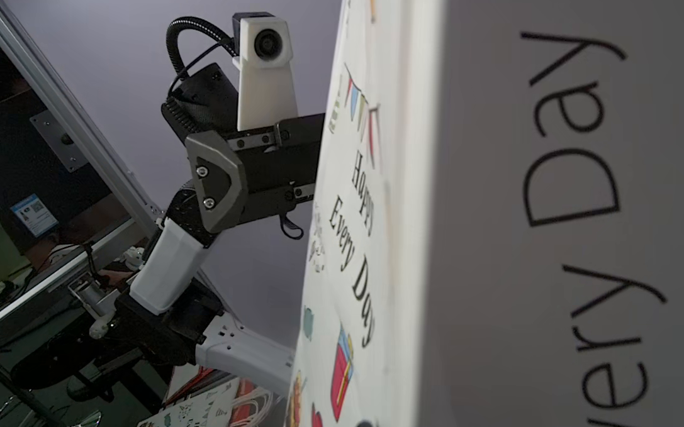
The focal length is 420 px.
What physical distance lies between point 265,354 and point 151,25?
52.6 centimetres

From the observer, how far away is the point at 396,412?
76mm

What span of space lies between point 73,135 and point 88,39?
0.503 ft

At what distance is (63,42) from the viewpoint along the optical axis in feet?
2.374

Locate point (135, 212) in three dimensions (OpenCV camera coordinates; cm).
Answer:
(-37.8, -0.2, 81.7)

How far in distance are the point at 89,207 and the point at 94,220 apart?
27mm

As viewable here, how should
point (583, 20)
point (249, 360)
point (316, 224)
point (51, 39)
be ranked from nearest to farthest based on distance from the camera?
1. point (583, 20)
2. point (316, 224)
3. point (249, 360)
4. point (51, 39)

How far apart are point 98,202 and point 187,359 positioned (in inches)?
18.81

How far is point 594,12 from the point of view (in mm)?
58

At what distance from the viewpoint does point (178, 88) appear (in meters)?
0.365

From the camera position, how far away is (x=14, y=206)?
835mm

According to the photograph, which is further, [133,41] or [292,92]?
[133,41]

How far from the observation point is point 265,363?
0.594m

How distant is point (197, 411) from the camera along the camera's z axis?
3.121 feet

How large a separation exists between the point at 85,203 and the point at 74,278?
0.465ft

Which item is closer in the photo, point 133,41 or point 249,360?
point 249,360

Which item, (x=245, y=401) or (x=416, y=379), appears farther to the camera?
(x=245, y=401)

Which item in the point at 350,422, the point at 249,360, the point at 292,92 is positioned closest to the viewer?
the point at 350,422

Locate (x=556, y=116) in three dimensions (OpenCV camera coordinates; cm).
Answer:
(3.3, -1.4, 6.2)

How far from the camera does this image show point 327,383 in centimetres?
14.4

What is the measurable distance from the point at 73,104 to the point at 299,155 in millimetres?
620

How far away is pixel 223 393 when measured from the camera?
95.4cm

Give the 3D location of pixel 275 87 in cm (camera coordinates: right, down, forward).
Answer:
(-4.8, -8.7, 31.8)
